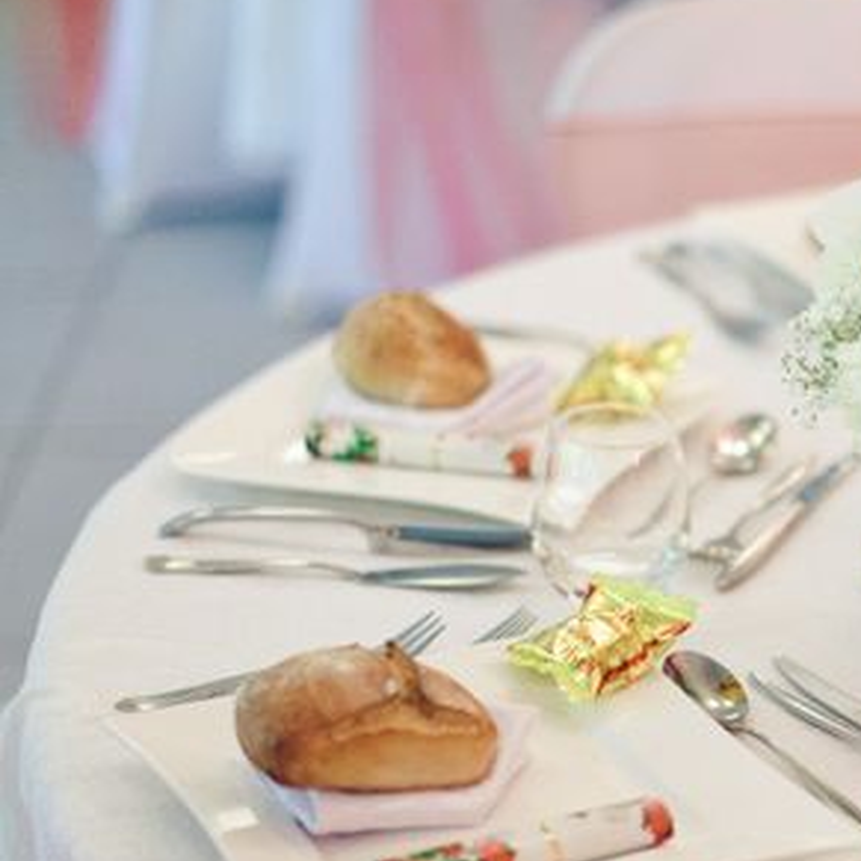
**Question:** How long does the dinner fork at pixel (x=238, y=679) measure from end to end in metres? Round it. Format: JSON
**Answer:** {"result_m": 0.2}

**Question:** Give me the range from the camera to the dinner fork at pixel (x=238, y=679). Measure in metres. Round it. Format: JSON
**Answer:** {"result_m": 1.9}

